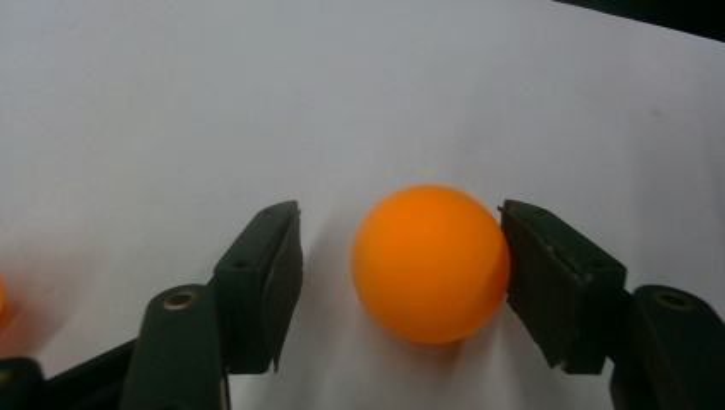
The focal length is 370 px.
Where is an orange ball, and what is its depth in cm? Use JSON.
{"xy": [431, 262], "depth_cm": 8.0}
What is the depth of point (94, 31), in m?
0.186
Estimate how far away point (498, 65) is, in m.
0.184
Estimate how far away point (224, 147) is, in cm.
14.5
